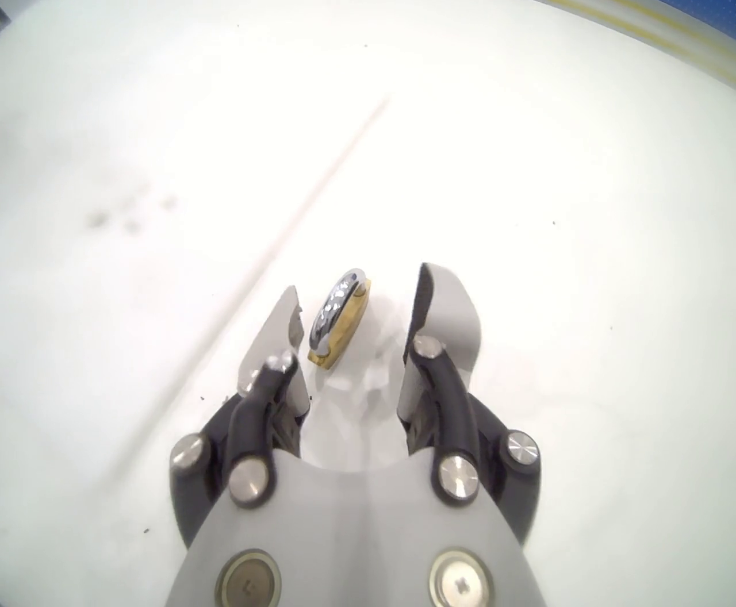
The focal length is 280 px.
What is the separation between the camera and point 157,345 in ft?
0.503

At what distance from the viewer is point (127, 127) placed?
0.659 ft

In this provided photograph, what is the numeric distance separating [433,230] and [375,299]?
60 millimetres

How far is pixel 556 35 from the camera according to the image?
0.784ft

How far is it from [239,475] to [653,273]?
0.254m

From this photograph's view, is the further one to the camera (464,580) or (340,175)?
(340,175)

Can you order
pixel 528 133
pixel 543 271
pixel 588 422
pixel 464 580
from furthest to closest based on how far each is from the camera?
pixel 528 133
pixel 543 271
pixel 588 422
pixel 464 580

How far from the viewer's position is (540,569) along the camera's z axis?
0.125 meters

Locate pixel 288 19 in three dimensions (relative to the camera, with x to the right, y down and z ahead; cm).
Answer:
(-6.8, -25.7, 24.0)

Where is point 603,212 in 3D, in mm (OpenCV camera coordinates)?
(169, -57, 184)

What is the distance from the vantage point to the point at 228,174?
187mm

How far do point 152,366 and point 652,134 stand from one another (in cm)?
40.4

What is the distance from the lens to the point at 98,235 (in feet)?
0.568

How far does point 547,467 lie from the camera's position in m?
0.139

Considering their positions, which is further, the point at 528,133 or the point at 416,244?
the point at 528,133

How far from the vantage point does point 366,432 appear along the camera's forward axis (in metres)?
0.143

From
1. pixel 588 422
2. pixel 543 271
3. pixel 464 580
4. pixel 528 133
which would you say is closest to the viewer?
pixel 464 580

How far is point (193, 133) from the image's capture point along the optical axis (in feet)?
0.651

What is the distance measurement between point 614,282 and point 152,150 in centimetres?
33.2

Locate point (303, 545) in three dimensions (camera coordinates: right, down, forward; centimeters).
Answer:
(-1.1, 4.8, 5.0)

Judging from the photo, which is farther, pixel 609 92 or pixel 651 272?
pixel 609 92

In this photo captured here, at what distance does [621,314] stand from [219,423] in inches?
8.71

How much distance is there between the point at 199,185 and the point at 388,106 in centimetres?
15.2
